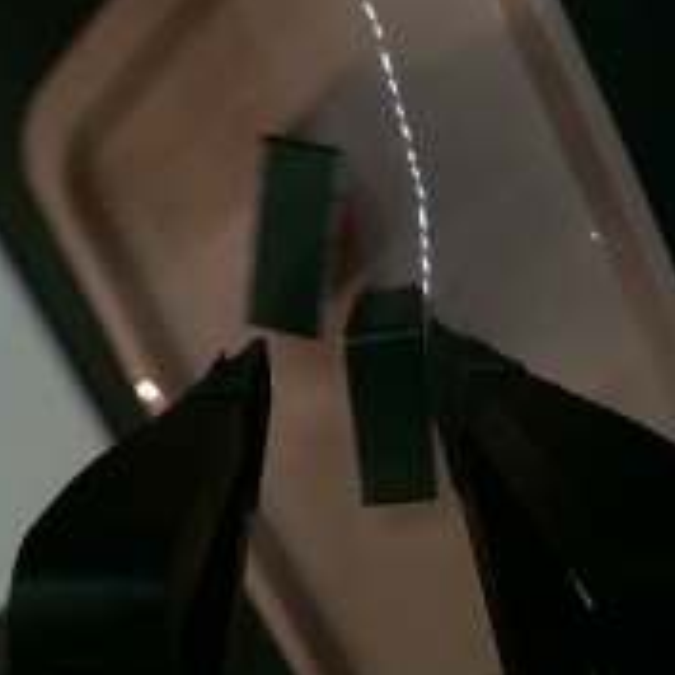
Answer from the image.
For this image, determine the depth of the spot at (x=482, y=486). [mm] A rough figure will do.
121 mm
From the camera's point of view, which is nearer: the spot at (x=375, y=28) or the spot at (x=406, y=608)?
The spot at (x=375, y=28)
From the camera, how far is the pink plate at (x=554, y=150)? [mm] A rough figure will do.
182 mm
